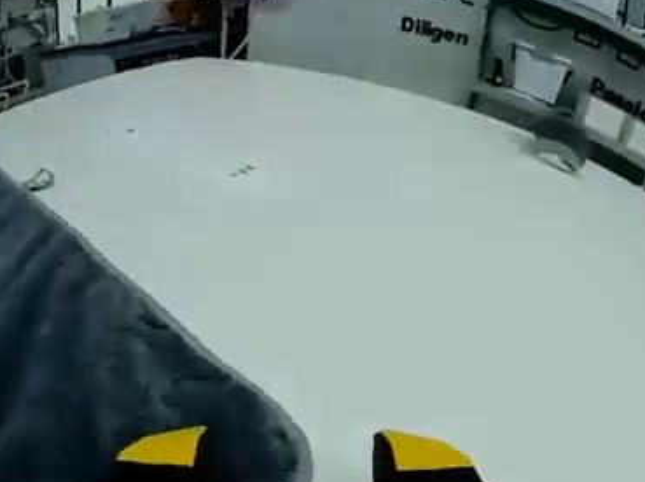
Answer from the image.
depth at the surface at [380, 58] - 226.3 cm.
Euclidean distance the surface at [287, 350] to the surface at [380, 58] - 248.6 cm.
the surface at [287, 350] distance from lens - 18.2 cm.
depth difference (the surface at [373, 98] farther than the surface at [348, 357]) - 49.1 cm.
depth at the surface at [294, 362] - 17.6 cm.
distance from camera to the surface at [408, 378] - 17.5 cm.
